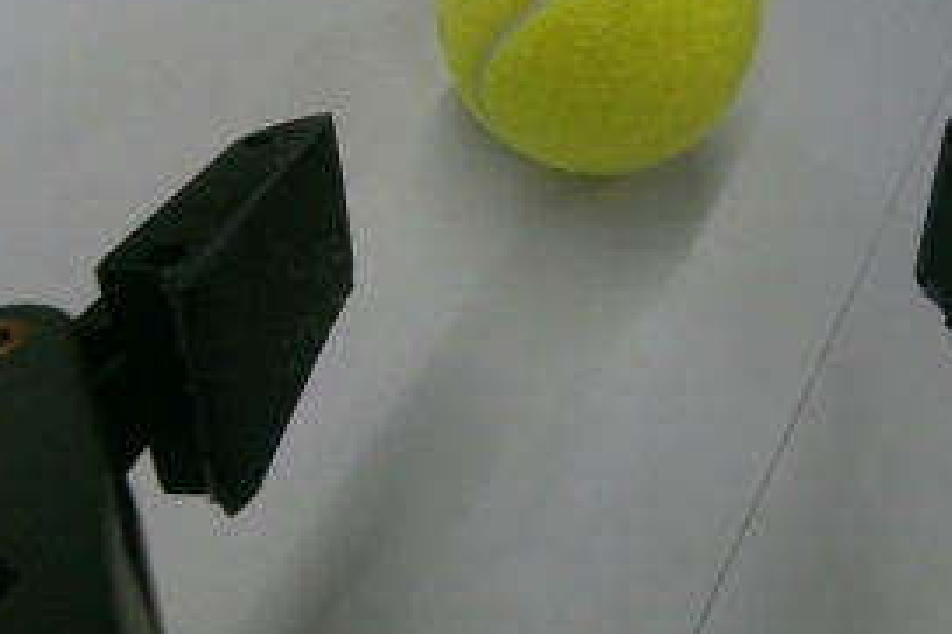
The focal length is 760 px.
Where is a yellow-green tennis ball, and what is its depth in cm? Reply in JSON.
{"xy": [600, 1], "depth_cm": 13.1}
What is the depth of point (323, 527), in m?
0.133
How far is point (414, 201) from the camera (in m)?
0.167
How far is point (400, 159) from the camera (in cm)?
17.2
